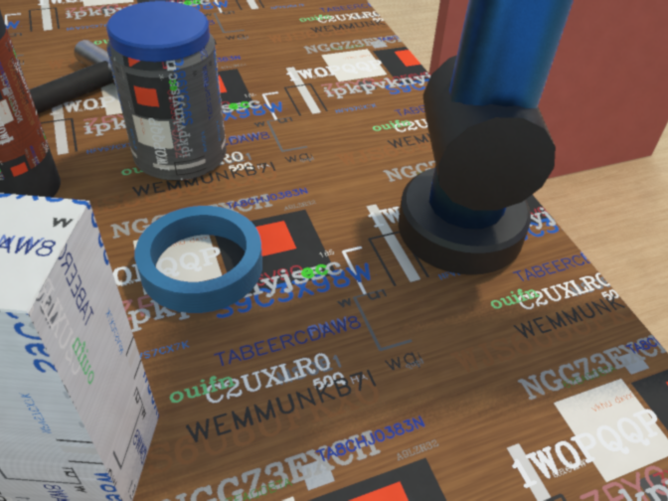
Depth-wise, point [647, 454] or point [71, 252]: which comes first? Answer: Point [71, 252].
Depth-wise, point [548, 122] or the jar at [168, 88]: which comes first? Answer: The jar at [168, 88].
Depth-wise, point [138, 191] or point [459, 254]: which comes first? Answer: Point [459, 254].
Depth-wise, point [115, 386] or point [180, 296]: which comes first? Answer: Point [115, 386].
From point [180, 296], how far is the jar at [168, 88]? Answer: 177 mm.
